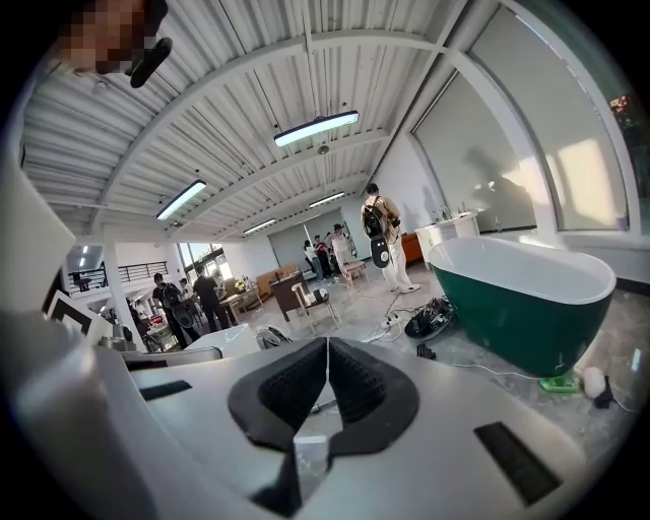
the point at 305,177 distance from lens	3.65 m
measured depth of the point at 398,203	3.74 m
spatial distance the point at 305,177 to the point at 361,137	1.70 m
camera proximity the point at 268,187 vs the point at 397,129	the point at 397,129
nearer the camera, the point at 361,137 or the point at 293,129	the point at 293,129
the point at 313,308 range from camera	3.03 m
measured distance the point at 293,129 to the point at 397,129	2.24 m
